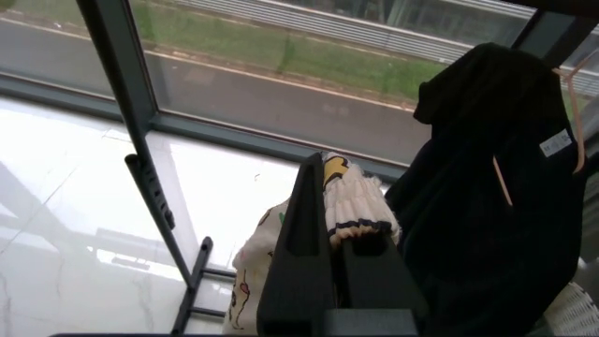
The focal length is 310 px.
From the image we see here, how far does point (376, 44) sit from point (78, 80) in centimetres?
138.2

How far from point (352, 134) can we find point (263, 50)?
1.797 ft

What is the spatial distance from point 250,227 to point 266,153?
1.276 feet

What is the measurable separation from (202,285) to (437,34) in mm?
1219

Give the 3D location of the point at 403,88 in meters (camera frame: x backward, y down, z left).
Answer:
(-1.205, -0.329, -0.427)

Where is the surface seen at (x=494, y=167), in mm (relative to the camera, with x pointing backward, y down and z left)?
(-411, -5, -270)

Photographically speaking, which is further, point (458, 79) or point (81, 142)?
point (81, 142)

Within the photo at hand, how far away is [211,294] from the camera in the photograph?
109.4cm

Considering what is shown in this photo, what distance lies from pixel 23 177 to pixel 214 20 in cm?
103.1

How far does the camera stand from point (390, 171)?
1475mm

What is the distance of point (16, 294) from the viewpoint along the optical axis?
39.35 inches

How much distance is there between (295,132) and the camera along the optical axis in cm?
146.6

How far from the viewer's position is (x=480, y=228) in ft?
1.362

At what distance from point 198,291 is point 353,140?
0.921 metres

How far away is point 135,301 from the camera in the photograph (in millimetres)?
1039

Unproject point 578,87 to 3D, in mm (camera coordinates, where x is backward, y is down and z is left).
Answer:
(-1058, -295, -995)

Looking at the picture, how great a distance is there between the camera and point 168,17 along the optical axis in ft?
3.749

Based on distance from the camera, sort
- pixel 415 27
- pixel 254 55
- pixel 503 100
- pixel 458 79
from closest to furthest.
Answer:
pixel 503 100 → pixel 458 79 → pixel 415 27 → pixel 254 55

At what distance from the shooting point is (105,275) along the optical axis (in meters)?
1.075

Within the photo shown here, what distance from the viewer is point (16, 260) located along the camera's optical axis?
1062mm

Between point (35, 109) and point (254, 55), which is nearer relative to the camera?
point (254, 55)

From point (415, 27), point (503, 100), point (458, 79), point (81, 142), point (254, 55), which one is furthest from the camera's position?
point (81, 142)

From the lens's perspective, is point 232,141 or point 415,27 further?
point 232,141
